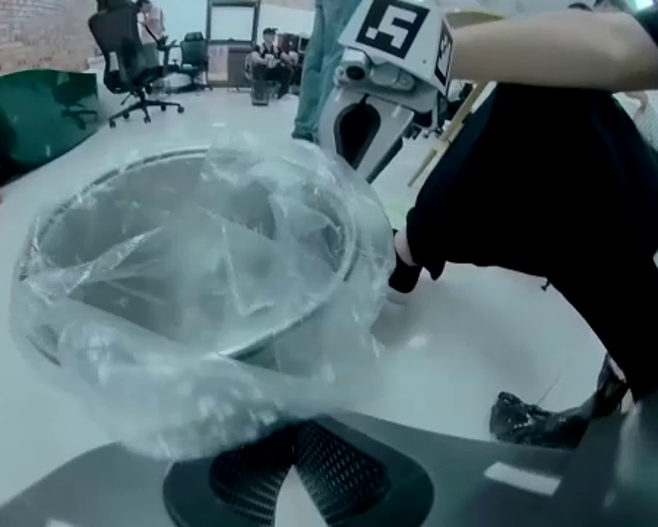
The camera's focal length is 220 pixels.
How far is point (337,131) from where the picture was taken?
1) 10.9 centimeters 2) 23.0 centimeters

2

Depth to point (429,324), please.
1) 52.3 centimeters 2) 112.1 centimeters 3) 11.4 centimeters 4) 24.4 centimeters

1

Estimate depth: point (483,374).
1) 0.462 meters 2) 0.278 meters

1

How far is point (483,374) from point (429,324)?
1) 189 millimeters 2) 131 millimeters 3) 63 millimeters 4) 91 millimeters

1

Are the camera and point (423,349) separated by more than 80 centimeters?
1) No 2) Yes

1

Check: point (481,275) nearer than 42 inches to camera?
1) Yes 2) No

1

